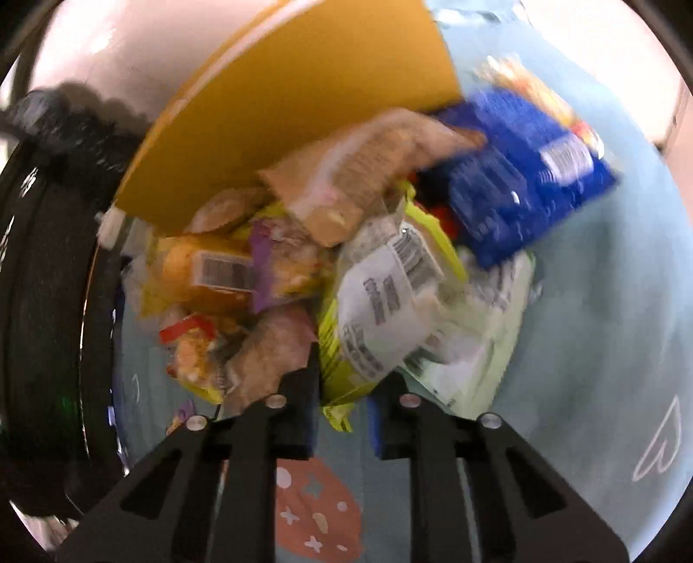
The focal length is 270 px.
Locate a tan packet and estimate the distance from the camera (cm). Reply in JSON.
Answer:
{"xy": [360, 169], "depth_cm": 11.6}

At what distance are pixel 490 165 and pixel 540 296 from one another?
7.1 cm

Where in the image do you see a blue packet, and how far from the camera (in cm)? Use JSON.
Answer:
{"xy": [520, 173], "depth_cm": 9.6}

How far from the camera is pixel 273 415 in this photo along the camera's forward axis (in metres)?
0.07

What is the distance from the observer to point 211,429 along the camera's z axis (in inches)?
2.50

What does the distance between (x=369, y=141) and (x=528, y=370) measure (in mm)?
139

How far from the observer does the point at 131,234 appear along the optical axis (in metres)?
0.32

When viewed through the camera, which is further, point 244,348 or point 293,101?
point 244,348

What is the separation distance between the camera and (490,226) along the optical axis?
0.348ft

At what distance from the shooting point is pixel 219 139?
5.95 inches

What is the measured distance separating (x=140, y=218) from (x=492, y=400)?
34.7cm

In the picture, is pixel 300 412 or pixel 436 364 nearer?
pixel 300 412

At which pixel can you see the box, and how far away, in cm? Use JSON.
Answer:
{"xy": [303, 95], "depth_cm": 12.8}

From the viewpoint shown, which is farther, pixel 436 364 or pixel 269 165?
pixel 269 165

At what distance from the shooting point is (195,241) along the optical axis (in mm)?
168

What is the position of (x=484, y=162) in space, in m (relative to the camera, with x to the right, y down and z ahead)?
(0.069, -0.060, 0.108)

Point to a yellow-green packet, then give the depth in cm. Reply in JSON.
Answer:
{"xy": [347, 360], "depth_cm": 8.5}

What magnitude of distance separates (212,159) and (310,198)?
11.1 cm

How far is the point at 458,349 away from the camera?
0.12 metres

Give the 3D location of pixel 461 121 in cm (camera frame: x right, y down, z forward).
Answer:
(6.9, -9.4, 12.3)

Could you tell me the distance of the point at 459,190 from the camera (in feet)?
0.38
